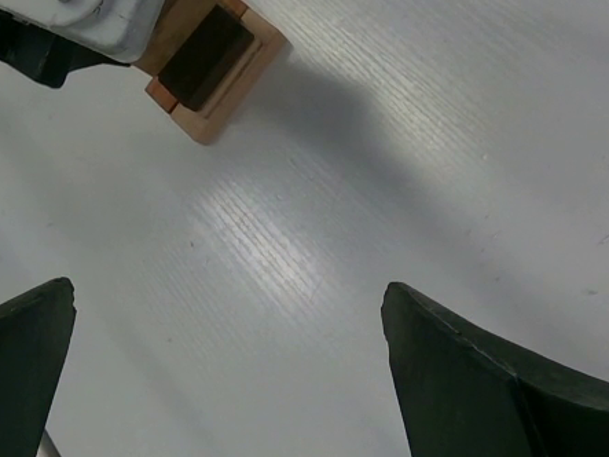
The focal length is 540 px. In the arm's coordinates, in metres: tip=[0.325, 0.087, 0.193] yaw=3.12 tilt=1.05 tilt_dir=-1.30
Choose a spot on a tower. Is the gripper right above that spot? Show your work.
Tower: pixel (208, 61)
Spot straight below the gripper: (382, 287)
Error right in the picture ~ -0.091 m
Error up in the picture ~ 0.135 m
Picture right, in the arm's axes = (cos(yaw), sin(yaw)) = (cos(3.12), sin(3.12)) = (-1.000, 0.022)
Picture up, in the arm's axes = (-sin(yaw), cos(yaw)) = (-0.022, -1.000)
Move = error right * picture right + error up * picture up = -0.091 * (-1.000, 0.022) + 0.135 * (-0.022, -1.000) = (0.088, -0.137) m
Goal = tip + move = (0.325, 0.087) + (0.088, -0.137) = (0.413, -0.050) m
Length of the move = sqrt(0.088**2 + (-0.137)**2) = 0.163 m
Lined up (within 0.02 m)? 0.163 >= 0.02, so no
